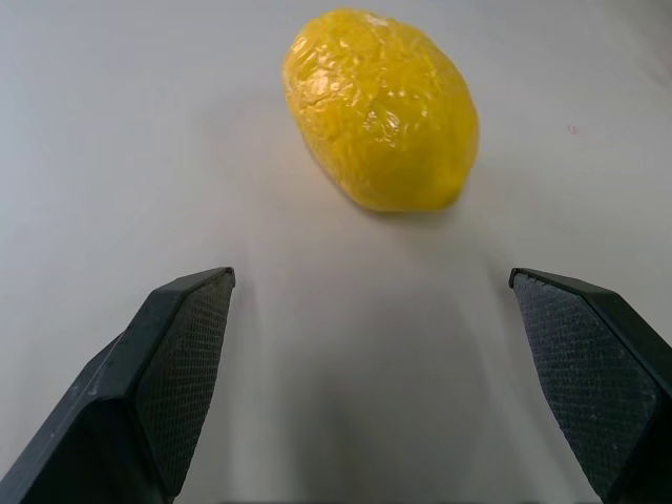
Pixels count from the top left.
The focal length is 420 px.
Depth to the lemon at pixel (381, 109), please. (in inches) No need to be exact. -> roughly 4 inches
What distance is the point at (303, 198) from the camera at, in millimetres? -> roughly 133 millimetres
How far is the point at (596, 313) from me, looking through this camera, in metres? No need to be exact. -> roughly 0.07 metres
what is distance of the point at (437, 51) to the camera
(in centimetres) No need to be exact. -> roughly 11 centimetres
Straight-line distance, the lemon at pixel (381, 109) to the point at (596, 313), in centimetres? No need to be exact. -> roughly 7 centimetres
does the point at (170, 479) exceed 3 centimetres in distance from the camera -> yes
